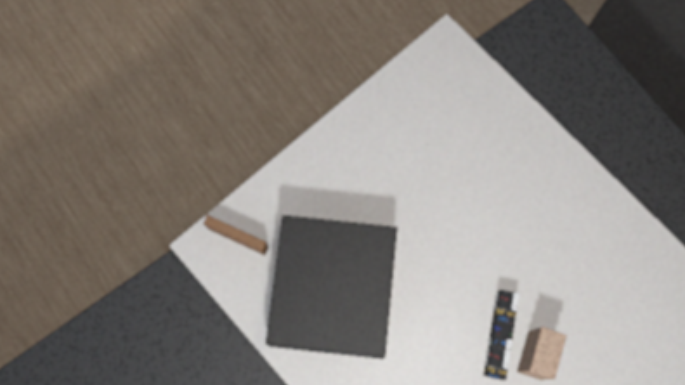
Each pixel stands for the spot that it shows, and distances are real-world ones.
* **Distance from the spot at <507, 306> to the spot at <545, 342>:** 2.2 inches
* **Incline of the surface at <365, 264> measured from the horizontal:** 0 deg
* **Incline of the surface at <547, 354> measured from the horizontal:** 1 deg
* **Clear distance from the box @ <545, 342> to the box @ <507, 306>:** 0.5 inches
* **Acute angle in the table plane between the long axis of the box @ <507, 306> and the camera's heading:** 12 deg
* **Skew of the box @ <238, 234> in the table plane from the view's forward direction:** 65 deg
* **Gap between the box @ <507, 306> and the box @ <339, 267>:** 3.9 inches
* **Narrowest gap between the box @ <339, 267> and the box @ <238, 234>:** 0.6 inches
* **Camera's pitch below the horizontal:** 75 deg
